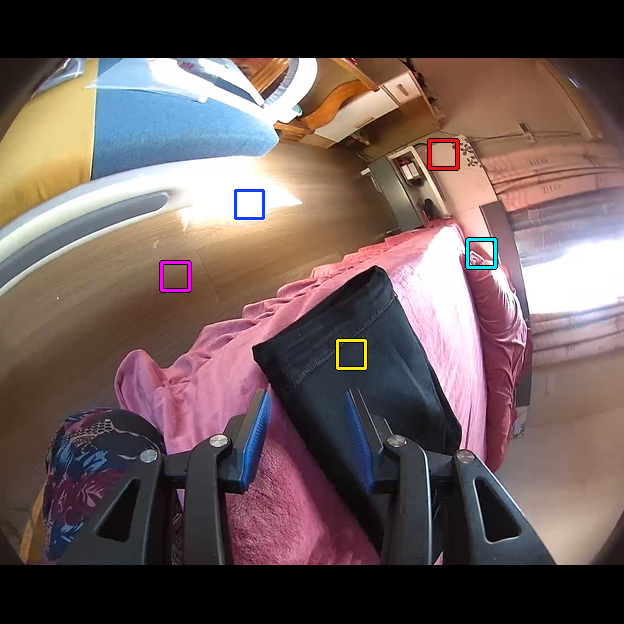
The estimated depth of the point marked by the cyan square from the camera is 135 cm.
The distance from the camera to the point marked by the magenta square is 54 cm.
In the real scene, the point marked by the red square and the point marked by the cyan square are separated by 79 cm, point to point.
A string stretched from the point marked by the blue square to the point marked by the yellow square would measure 75 cm.
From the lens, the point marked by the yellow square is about 19 cm away.
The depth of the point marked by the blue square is 74 cm.
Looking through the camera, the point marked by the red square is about 117 cm away.
